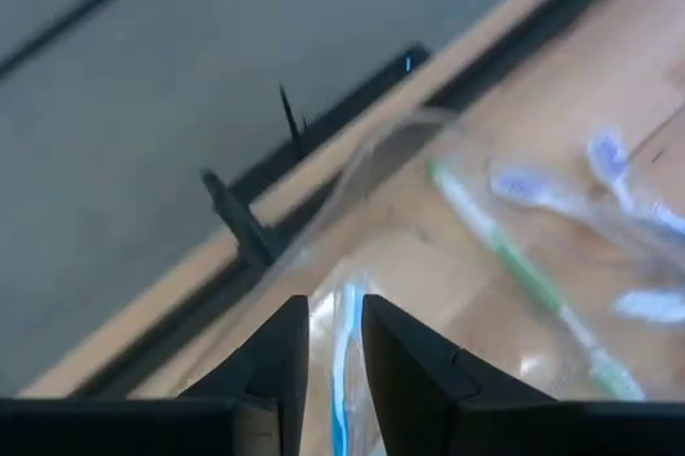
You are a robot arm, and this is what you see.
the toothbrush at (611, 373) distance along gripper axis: 9.9 centimeters
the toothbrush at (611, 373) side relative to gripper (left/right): right
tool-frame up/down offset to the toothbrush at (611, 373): down 10.1 centimeters
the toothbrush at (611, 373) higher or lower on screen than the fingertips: lower
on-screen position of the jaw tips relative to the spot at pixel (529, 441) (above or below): above
